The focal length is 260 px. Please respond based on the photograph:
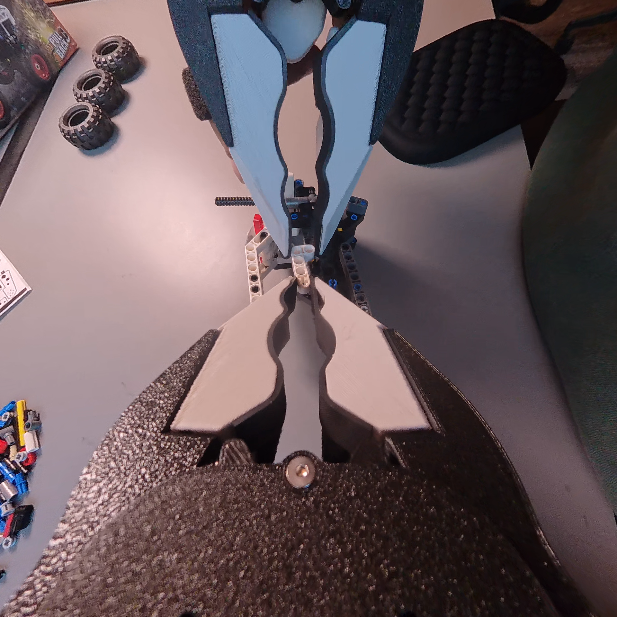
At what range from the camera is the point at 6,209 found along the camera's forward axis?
30.8 centimetres

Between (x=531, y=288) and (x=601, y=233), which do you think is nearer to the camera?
(x=601, y=233)

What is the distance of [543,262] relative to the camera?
0.186 metres

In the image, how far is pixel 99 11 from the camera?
407 millimetres

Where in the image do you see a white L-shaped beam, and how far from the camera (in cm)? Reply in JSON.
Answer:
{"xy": [301, 265], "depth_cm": 14.9}

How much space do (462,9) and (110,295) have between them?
1.660ft

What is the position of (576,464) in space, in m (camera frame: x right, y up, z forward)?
(0.175, -0.102, 0.169)

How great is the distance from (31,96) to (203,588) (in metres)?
0.587

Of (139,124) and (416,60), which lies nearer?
(416,60)

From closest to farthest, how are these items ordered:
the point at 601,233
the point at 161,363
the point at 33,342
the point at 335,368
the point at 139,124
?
the point at 335,368 < the point at 601,233 < the point at 161,363 < the point at 33,342 < the point at 139,124

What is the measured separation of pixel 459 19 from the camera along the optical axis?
29.9cm

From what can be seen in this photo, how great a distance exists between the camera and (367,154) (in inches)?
5.03

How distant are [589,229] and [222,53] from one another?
0.217m

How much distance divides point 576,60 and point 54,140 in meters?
1.832

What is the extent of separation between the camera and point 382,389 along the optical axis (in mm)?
74

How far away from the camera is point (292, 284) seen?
12.7 centimetres

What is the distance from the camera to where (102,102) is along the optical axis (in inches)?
12.58

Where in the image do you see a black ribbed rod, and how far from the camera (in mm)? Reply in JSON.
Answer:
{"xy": [233, 201], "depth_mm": 210}

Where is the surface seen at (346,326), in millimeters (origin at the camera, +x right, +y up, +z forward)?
(14, -7, 99)

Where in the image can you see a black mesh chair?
(467, 93)
